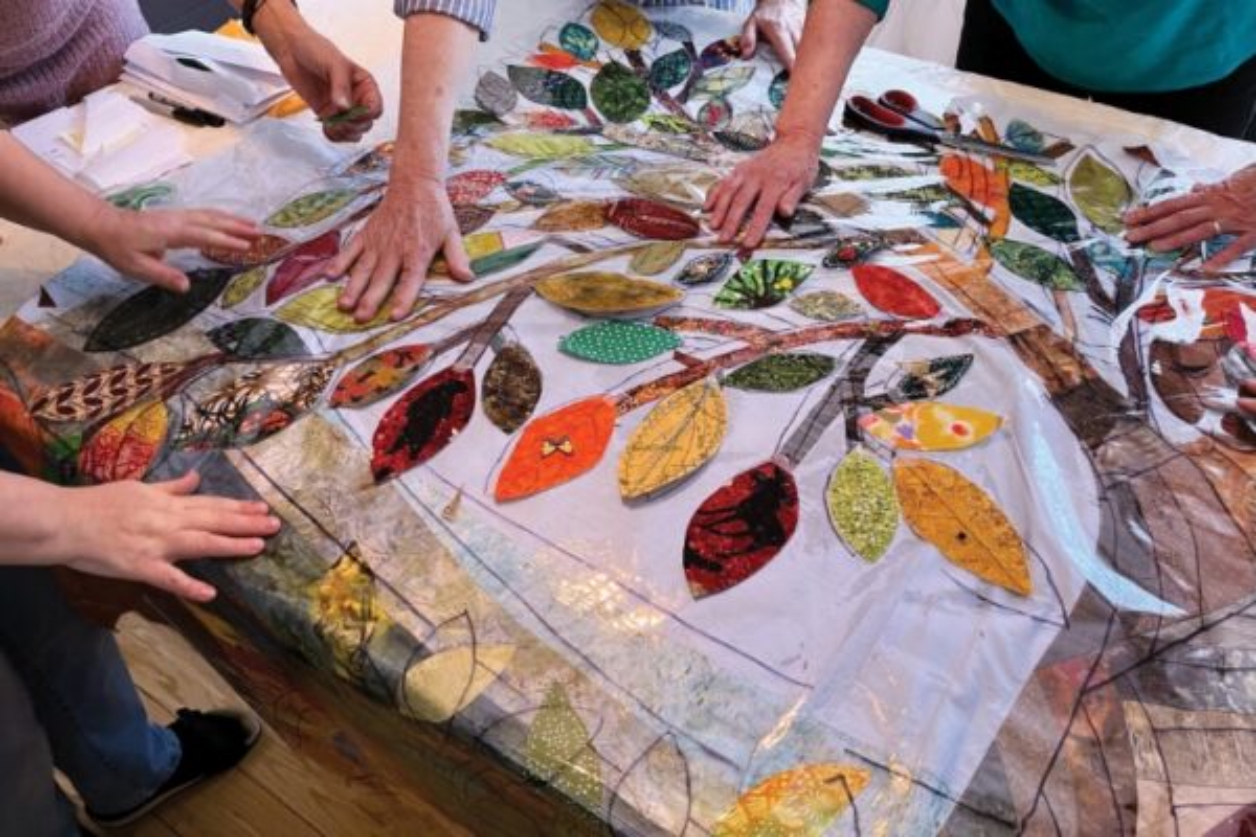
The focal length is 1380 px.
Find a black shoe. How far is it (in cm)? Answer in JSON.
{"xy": [197, 756], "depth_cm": 143.2}
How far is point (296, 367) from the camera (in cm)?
117.0
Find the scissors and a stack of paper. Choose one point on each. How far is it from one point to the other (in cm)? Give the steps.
Scissors: pixel (922, 126), depth ~ 145.1 cm
Stack of paper: pixel (105, 141), depth ~ 144.4 cm
Gap in the image plane ~ 85.8 cm
Depth gap = 145.1 - 144.4 = 0.7 cm
Total distance = sqrt(gap in the image plane**2 + depth gap**2) = sqrt(85.8**2 + 0.7**2) = 85.8 cm
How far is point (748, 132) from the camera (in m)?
1.49
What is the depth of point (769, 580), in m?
1.01
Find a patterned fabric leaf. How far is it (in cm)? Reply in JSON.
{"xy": [114, 390], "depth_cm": 117.7}
